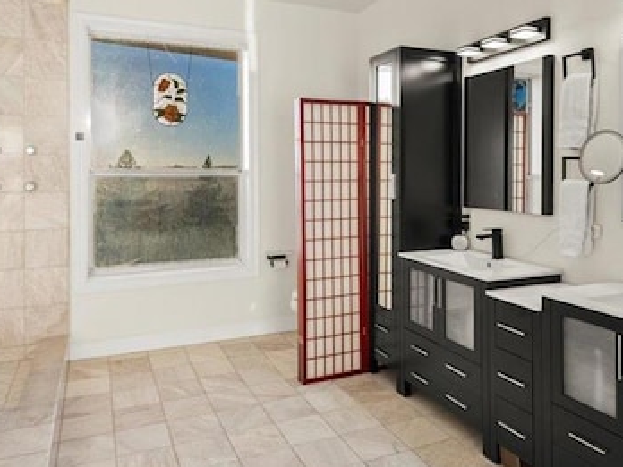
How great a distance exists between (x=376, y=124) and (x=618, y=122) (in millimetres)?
1656

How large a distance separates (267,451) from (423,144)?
2126mm

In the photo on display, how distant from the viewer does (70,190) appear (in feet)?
13.3

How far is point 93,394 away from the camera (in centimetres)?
361

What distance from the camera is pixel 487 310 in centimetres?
270

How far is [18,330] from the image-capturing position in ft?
13.1

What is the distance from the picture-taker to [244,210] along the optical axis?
467 cm

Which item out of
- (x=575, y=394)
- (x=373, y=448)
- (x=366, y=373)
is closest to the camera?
(x=575, y=394)

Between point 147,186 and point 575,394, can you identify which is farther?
point 147,186

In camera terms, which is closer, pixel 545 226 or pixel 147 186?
pixel 545 226

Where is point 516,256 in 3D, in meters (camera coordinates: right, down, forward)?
(1.24, 0.13, 3.19)

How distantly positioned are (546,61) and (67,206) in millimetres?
3464

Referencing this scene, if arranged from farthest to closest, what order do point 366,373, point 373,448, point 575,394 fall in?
point 366,373 > point 373,448 > point 575,394

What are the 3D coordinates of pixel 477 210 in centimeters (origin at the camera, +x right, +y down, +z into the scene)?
(110, -17, 349)

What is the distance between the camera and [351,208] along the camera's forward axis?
386 centimetres

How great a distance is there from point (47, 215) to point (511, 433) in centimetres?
341

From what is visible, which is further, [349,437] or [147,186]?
[147,186]

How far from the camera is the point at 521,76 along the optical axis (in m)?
2.99

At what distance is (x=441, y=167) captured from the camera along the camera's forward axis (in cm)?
363

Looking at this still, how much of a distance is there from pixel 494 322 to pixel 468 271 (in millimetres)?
364

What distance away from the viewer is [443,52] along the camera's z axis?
11.5ft

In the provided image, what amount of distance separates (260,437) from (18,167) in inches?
102

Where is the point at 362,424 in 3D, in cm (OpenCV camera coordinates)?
(30, 109, 316)
